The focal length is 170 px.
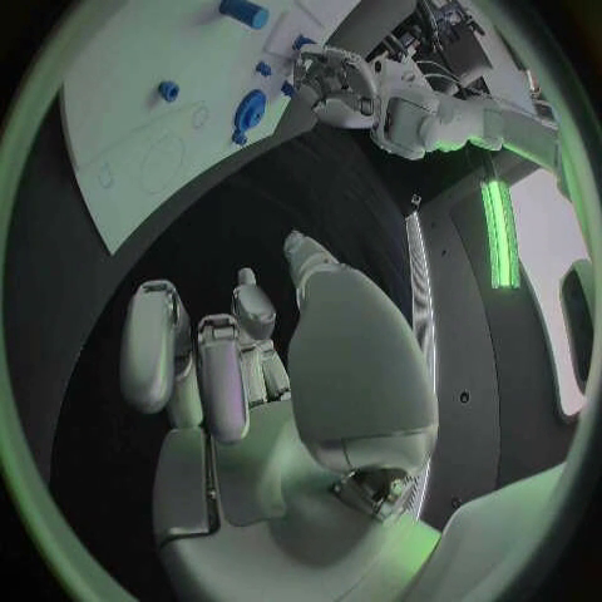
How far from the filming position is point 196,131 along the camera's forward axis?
5.79 inches

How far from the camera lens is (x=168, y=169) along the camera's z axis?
5.92 inches

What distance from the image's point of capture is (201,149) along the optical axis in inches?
7.16

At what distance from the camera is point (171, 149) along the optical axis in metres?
0.132

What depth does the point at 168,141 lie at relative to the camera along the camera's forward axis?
12.0cm

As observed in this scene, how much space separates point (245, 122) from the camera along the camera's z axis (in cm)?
20.3

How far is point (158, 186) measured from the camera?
0.152m

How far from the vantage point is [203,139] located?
171mm

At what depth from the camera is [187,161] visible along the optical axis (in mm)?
172
